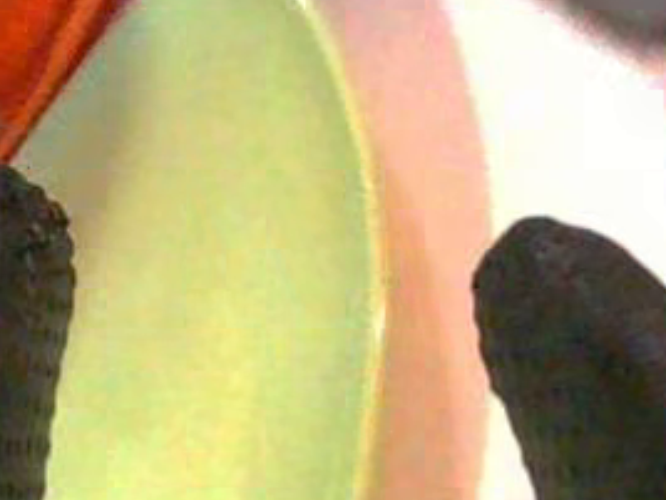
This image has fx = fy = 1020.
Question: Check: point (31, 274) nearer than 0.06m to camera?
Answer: no

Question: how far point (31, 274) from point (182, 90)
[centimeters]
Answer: Roughly 15.7cm.

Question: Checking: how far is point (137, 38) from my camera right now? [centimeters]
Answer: The depth is 25.8cm.

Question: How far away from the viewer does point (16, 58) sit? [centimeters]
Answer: It's roughly 33.4cm from the lens.

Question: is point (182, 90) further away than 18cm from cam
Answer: yes

